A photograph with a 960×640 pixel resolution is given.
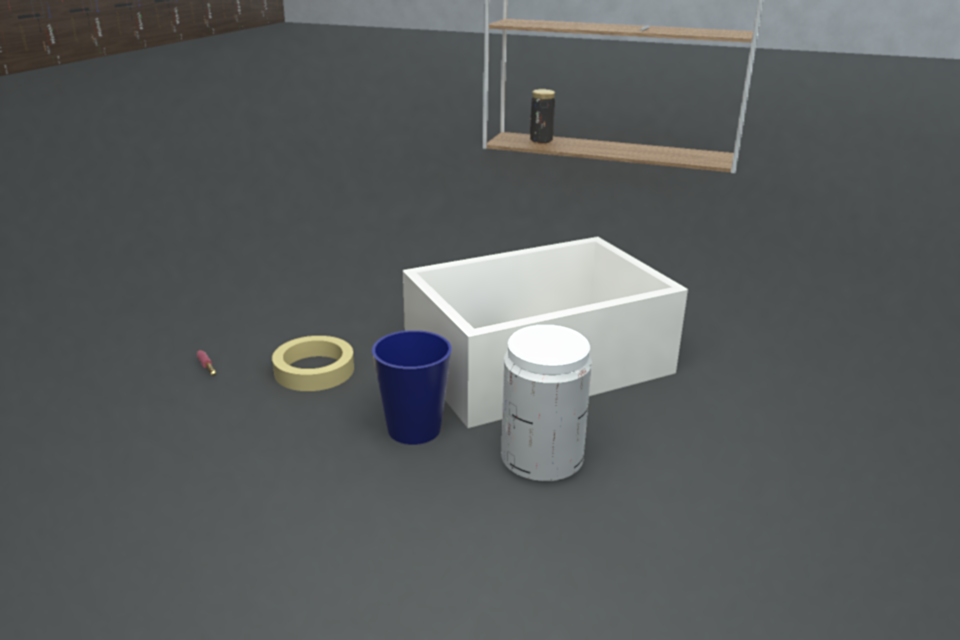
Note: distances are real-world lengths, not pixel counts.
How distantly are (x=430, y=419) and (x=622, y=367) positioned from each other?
26.3 cm

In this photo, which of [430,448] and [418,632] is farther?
[430,448]

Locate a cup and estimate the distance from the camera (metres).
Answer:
[412, 386], 0.836 metres

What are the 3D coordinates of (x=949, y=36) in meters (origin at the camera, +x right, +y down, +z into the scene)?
(2.118, -1.279, 3.558)

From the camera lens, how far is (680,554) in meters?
0.734

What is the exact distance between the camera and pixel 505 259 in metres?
1.068

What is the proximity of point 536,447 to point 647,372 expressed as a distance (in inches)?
10.48

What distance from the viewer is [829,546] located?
74.6 cm

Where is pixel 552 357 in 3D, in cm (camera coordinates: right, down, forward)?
(7.1, 3.7, 77.0)

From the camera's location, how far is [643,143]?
2117 mm

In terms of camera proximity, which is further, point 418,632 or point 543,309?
point 543,309

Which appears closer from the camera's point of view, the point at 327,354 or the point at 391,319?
the point at 327,354

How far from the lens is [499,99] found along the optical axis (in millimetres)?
2623

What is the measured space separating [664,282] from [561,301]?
0.610 ft

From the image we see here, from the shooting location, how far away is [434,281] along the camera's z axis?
1.032 meters

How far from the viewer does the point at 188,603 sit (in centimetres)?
67.4

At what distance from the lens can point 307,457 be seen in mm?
859

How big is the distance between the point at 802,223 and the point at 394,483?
1.098 m
